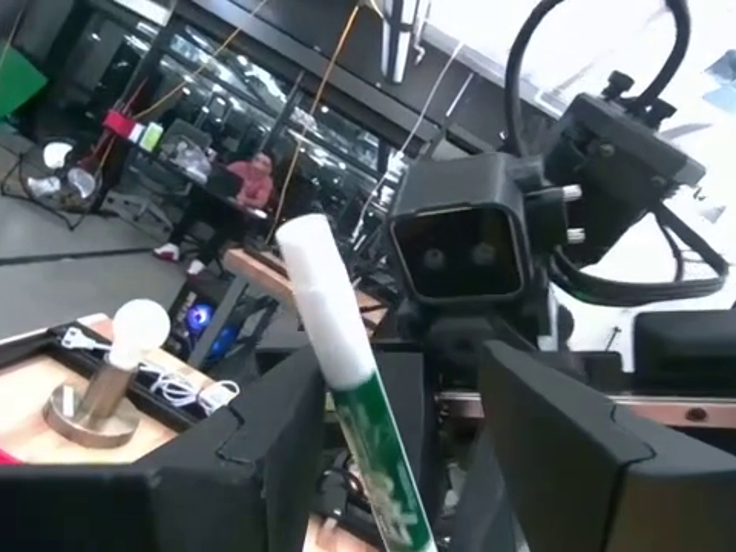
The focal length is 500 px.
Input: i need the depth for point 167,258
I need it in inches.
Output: Around 171.6 in
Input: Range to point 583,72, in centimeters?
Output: Around 362.0 cm
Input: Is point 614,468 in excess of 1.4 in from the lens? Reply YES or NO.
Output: YES
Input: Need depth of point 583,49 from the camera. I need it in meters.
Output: Around 3.559 m
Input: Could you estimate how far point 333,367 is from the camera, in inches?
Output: Around 3.5 in
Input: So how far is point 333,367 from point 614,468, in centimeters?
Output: Around 4.6 cm
